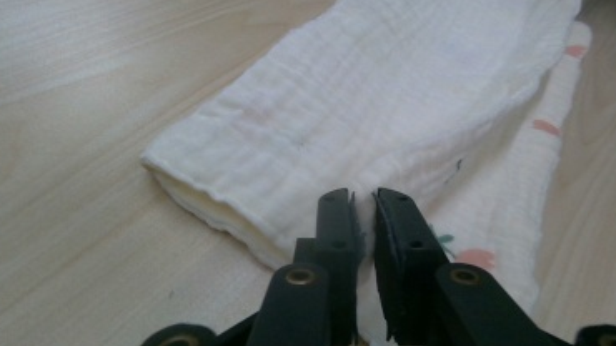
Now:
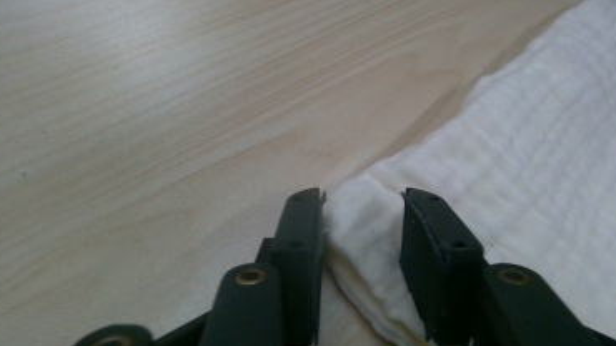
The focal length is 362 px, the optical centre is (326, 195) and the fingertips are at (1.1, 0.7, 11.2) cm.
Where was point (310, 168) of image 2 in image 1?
[131, 93]
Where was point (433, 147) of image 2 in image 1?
[243, 80]
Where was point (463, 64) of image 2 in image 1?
[290, 18]
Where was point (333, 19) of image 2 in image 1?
out of view
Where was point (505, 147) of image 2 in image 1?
[304, 73]
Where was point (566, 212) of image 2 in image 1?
[362, 117]
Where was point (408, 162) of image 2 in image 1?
[224, 93]
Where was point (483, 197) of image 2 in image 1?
[290, 108]
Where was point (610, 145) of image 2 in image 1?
[400, 67]
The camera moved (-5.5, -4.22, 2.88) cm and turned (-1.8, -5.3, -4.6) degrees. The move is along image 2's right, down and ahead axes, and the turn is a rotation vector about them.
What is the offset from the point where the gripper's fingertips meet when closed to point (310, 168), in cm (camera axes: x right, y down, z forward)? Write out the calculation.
In image 1: (131, 93)
Lens distortion: small
With the camera's turn undone = (131, 93) rotated by (1.8, 5.3, 4.6) degrees = (179, 72)
Disparity in x = 179 - 310 = -131 px
Pixels from centre = 179 - 326 = -147 px
Depth = (focal length * move right - pixels from centre * move ahead) / disparity = (362 * (-5.5) - (-147) * 2.88) / (-131) = (-1991 - (-423.36)) / (-131) = -1567.64 / (-131) = 12.0 cm
Right of the camera = (x - centre x) * depth / focal length = (310 - 326) * 12.0 / 362 = -0.5 cm
Down from the camera = (y - centre y) * depth / focal length = (168 - 195) * 12.0 / 362 = -0.9 cm
From the fingertips = (right, down, depth) - fingertips = (-0.5, -0.9, 12.0) - (1.1, 0.7, 11.2) = (-1.6, -1.6, 0.8) cm
Between the fingers? maybe
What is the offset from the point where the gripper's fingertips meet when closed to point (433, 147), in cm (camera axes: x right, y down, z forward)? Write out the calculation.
In image 1: (243, 80)
Lens distortion: small
With the camera's turn undone = (243, 80) rotated by (1.8, 5.3, 4.6) degrees = (287, 64)
Disparity in x = 287 - 433 = -146 px
Pixels from centre = 287 - 326 = -39 px
Depth = (focal length * move right - pixels from centre * move ahead) / disparity = (362 * (-5.5) - (-39) * 2.88) / (-146) = (-1991 - (-112.32)) / (-146) = -1878.68 / (-146) = 12.9 cm
Right of the camera = (x - centre x) * depth / focal length = (433 - 326) * 12.9 / 362 = 3.8 cm
Down from the camera = (y - centre y) * depth / focal length = (147 - 195) * 12.9 / 362 = -1.7 cm
From the fingertips = (right, down, depth) - fingertips = (3.8, -1.7, 12.9) - (1.1, 0.7, 11.2) = (2.7, -2.4, 1.7) cm
Between the fingers? no
